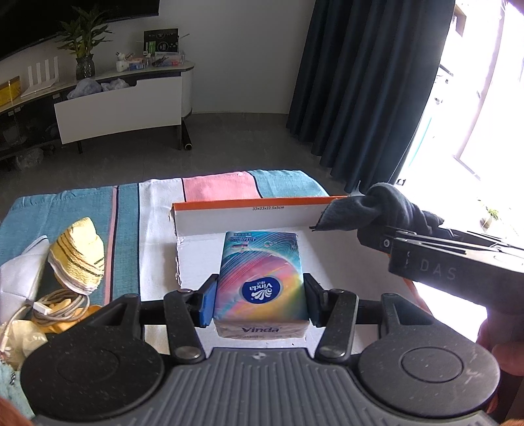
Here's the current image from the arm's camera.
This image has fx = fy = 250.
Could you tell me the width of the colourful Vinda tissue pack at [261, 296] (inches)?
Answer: 1.7 in
